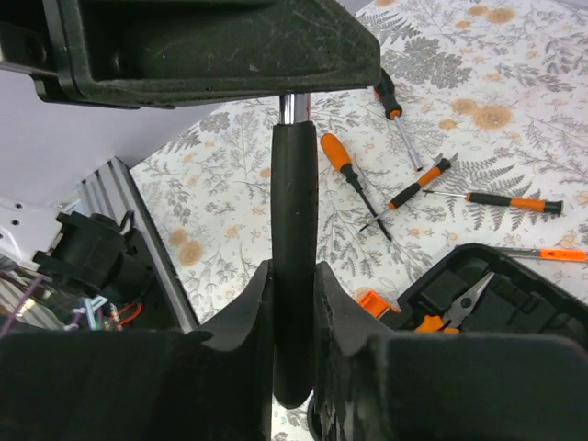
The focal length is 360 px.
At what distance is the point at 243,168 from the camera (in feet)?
1.851

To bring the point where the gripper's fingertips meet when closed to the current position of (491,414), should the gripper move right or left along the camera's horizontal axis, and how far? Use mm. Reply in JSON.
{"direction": "right", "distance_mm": 17}

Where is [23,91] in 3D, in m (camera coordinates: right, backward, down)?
(-0.418, -0.543, -0.204)

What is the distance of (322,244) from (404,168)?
0.149 m

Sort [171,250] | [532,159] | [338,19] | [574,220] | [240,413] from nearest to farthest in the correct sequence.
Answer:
[240,413]
[338,19]
[574,220]
[532,159]
[171,250]

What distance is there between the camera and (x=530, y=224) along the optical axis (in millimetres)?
387

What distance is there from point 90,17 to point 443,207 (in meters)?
0.410

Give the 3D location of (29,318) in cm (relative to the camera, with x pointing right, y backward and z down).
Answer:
(-39.6, -52.6, 13.9)

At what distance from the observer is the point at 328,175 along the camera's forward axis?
505 millimetres

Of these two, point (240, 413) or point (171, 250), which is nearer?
point (240, 413)

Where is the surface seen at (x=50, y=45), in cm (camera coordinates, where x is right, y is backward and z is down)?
(-6.2, -8.9, -4.5)

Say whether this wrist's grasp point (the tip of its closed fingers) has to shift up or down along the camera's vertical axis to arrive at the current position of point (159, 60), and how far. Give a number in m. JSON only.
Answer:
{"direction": "up", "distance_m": 0.064}

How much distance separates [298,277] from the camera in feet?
0.398

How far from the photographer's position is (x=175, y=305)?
46.8 cm

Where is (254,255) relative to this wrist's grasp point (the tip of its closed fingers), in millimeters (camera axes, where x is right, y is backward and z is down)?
(-55, -326, 23)

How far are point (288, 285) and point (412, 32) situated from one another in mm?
630

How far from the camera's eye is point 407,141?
1.591ft

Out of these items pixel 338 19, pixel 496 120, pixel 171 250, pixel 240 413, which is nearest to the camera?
pixel 240 413

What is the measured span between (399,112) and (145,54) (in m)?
0.463

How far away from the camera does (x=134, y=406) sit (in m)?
0.030

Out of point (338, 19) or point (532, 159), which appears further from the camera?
point (532, 159)

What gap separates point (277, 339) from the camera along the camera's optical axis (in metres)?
0.126

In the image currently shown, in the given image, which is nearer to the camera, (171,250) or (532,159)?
(532,159)

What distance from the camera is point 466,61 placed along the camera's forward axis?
0.537 meters

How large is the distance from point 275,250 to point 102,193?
62.4 centimetres

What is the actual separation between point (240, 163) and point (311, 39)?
0.486 metres

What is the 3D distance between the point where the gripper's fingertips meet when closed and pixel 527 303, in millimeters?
300
